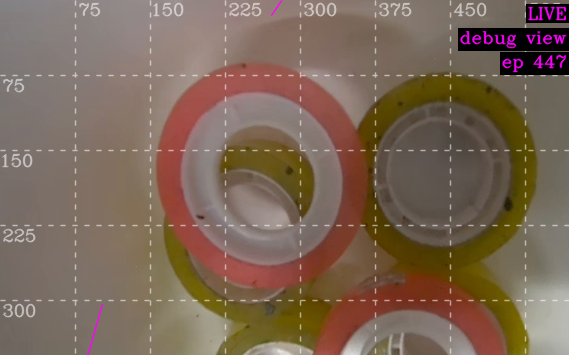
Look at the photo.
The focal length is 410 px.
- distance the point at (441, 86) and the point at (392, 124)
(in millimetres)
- 15 mm
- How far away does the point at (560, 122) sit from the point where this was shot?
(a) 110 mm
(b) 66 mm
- a
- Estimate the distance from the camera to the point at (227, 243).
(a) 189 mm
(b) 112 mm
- b
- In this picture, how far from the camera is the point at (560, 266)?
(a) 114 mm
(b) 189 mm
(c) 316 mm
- a
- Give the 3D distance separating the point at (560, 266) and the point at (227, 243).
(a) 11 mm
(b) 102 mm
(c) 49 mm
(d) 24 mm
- b
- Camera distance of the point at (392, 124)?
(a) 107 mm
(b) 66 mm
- a
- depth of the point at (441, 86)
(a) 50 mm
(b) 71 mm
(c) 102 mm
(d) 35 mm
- c
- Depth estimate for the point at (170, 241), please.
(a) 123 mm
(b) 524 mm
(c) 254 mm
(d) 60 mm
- a
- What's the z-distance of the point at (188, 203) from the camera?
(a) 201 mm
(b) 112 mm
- b
